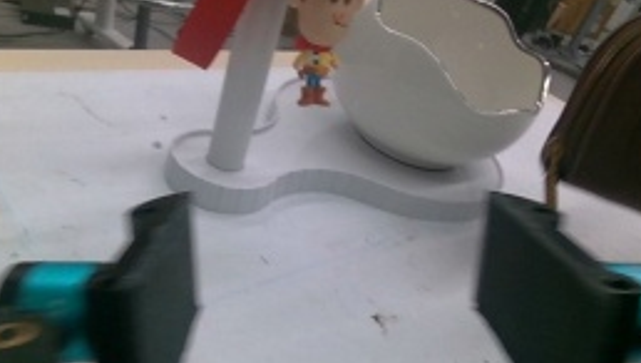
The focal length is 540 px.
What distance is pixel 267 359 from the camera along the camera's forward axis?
7.87 inches

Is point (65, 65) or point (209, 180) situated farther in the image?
point (65, 65)

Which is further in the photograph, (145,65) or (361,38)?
(145,65)

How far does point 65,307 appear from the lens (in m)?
0.075

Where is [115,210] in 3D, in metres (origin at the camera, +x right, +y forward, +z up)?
(-0.095, 0.243, -0.013)

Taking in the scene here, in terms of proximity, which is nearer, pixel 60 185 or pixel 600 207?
pixel 60 185

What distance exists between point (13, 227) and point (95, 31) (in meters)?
1.975

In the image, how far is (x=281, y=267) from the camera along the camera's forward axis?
0.248m

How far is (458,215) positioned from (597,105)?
0.359ft

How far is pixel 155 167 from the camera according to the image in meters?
0.283

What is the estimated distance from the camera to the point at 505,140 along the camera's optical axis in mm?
328

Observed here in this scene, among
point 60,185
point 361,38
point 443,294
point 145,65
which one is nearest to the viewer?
point 60,185

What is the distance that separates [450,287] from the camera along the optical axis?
0.279 m

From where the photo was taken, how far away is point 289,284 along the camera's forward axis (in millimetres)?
240

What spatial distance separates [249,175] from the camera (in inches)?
11.10

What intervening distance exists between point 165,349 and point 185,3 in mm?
1053

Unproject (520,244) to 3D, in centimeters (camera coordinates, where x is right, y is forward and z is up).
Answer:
(3.4, 9.2, -1.1)

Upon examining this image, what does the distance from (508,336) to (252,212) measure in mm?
194

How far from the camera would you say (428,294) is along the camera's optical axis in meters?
0.267

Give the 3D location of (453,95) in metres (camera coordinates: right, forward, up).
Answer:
(0.070, 0.298, 0.045)

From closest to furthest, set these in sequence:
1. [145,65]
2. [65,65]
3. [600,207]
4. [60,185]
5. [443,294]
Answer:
[60,185] < [443,294] < [65,65] < [145,65] < [600,207]

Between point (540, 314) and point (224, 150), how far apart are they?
20.9cm

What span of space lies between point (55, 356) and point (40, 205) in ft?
0.627
